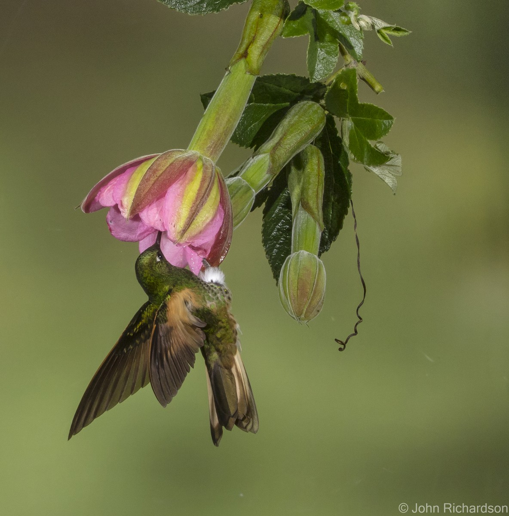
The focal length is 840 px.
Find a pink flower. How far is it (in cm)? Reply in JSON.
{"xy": [168, 206], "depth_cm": 32.7}
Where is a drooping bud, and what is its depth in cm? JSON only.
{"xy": [305, 239], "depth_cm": 39.3}
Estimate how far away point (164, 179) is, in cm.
32.9
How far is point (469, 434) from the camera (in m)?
0.562
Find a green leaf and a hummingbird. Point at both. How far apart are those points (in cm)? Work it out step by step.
Green leaf: pixel (333, 182), depth: about 42.1 cm
Hummingbird: pixel (175, 346), depth: about 41.3 cm
Difference in the image plane: about 11.4 cm
Depth difference = 42.1 - 41.3 = 0.8 cm
Distance = sqrt(difference in the image plane^2 + depth difference^2) = sqrt(11.4^2 + 0.8^2) = 11.4 cm
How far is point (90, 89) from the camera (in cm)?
46.2
